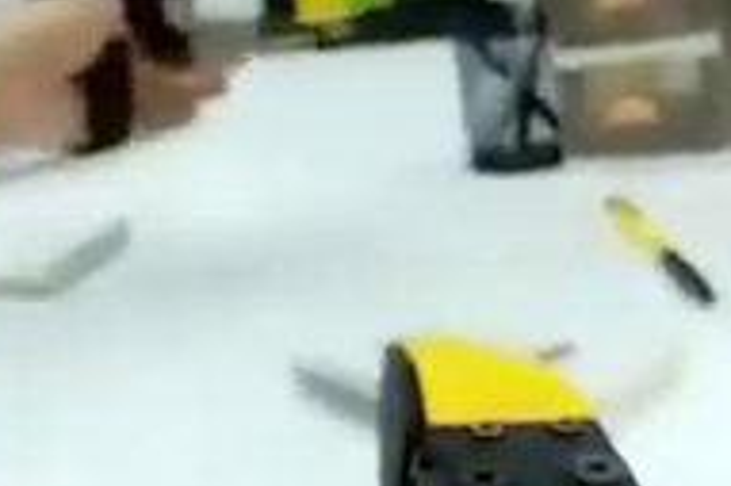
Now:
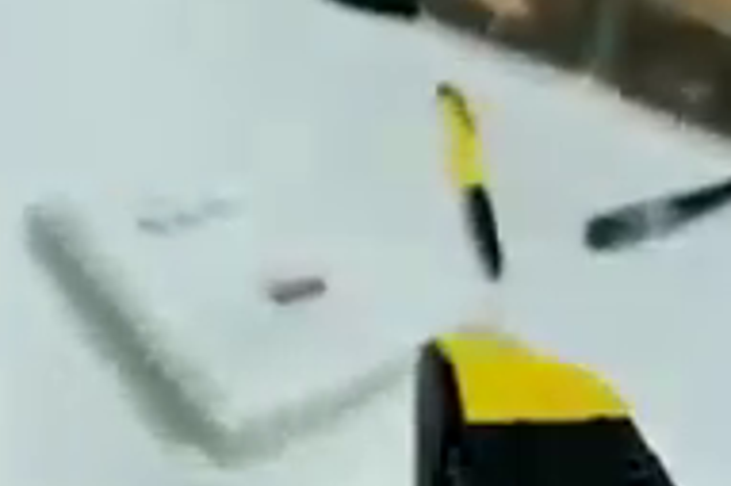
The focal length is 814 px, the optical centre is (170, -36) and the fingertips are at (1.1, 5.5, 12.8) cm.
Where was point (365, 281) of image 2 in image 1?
[601, 337]
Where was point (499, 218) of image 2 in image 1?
[695, 266]
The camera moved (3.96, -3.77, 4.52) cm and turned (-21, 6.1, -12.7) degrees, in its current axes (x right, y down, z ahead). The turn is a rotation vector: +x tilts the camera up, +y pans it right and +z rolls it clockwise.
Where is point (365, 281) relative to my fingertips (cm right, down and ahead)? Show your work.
In image 1: (601, 337)
Lens distortion: too large to triangulate
Depth ≈ 23.2 cm
Right of the camera ≈ 6.0 cm
Down from the camera ≈ 9.8 cm
Offset = (right, down, depth) − fingertips = (6.0, 9.8, 23.2) − (1.1, 5.5, 12.8) = (4.9, 4.3, 10.4) cm
Would closing now pinch that exact spot? no
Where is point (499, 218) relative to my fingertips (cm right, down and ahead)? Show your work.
In image 1: (695, 266)
Lens distortion: too large to triangulate
Depth ≈ 27.8 cm
Right of the camera ≈ 12.4 cm
Down from the camera ≈ 9.6 cm
Offset = (right, down, depth) − fingertips = (12.4, 9.6, 27.8) − (1.1, 5.5, 12.8) = (11.3, 4.1, 15.0) cm
Would closing now pinch that exact spot? no
